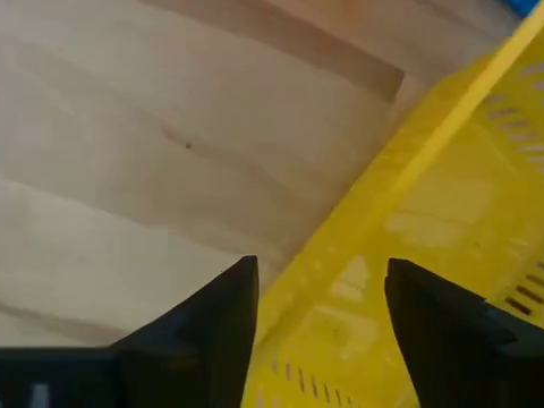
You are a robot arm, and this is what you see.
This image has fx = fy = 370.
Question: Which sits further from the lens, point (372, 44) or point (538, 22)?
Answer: point (372, 44)

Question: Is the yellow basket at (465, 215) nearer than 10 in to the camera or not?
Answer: yes

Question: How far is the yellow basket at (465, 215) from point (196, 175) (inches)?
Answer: 4.5

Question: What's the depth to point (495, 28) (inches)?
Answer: 5.8

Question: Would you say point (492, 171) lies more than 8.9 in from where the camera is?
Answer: no

